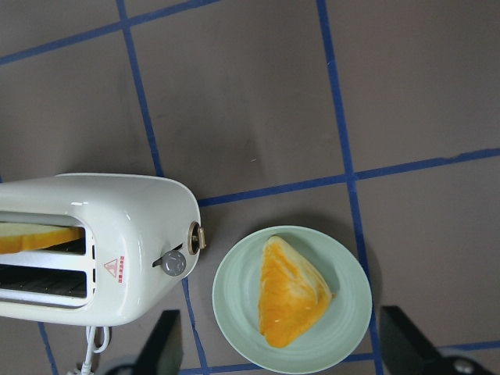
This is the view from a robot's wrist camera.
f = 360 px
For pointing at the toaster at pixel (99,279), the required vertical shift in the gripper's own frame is down.
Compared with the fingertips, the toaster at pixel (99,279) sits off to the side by 15.0 cm to the left.
